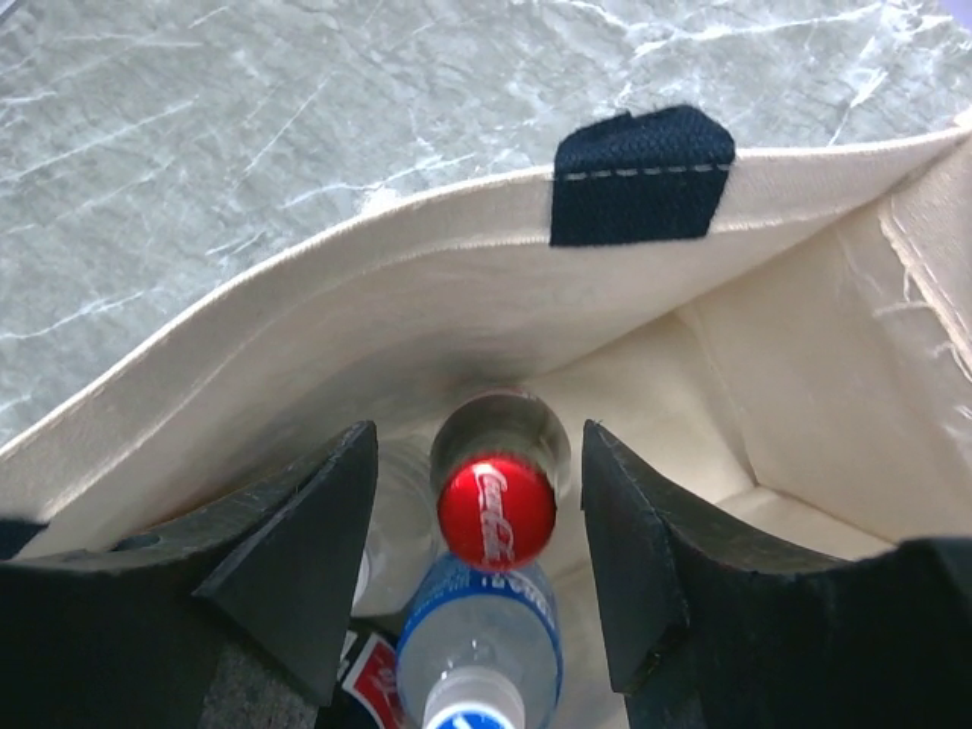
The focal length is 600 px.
> Current distance from fingertips to the beverage near (480, 664)?
A) 0.8 in
B) 3.7 in
C) 1.7 in
B
> Current distance from fingertips to the red cap near (497, 501)?
A) 0.4 in
B) 0.9 in
B
> Current distance from fingertips to the blue-white cap near (474, 697)?
A) 7.6 in
B) 3.2 in
C) 4.9 in
B
> Current distance from fingertips to the Coca-Cola bottle near (501, 448)?
0.4 in.
